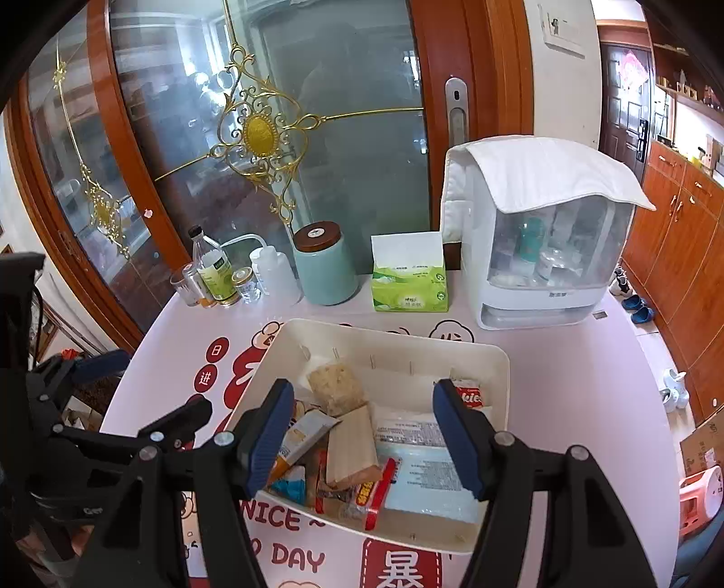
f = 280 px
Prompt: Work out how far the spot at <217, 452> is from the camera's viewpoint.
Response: It's roughly 6.7 centimetres from the lens.

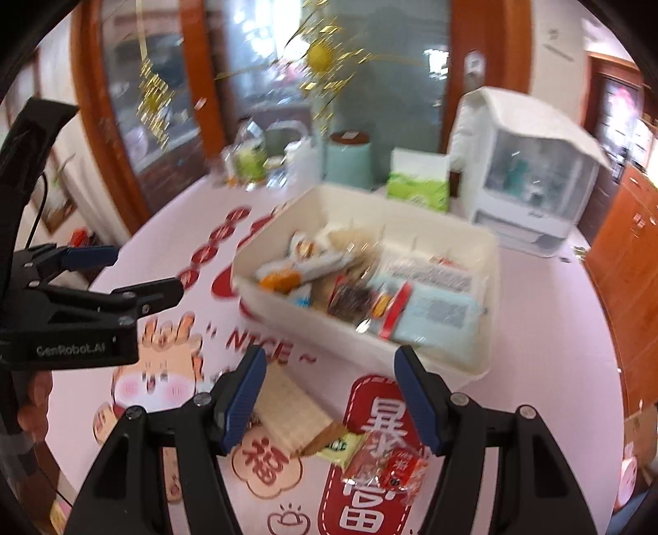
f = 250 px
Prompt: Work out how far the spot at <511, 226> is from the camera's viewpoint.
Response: It's roughly 36.7 centimetres from the lens.

